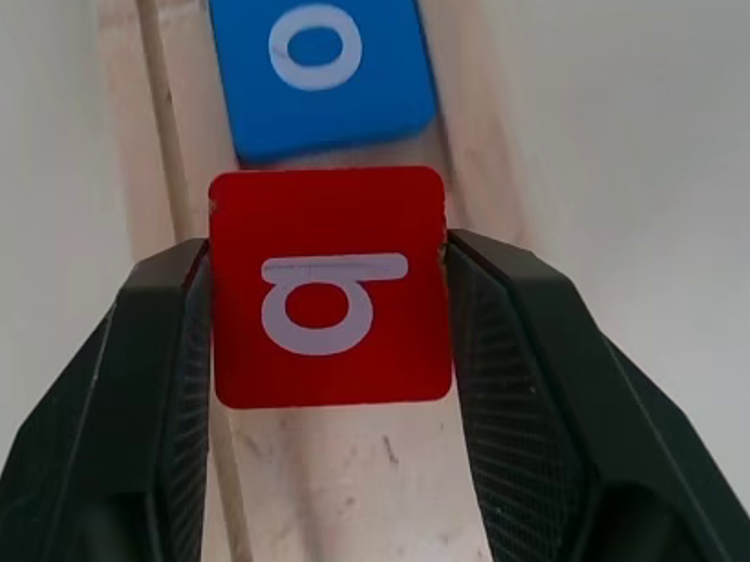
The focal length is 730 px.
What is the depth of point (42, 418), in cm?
6.5
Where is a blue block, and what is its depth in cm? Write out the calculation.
Pixel: (321, 35)
Edge pixels: (219, 67), (421, 30)
Size in the image = √((421 − 219)² + (67 − 30)²) = 205 px
Real size ≈ 3.2 cm
Depth = focal length × real size ÷ size in the image = 730 × 3.2 ÷ 205 = 11.4 cm
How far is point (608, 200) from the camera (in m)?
0.117
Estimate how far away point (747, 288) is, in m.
0.115
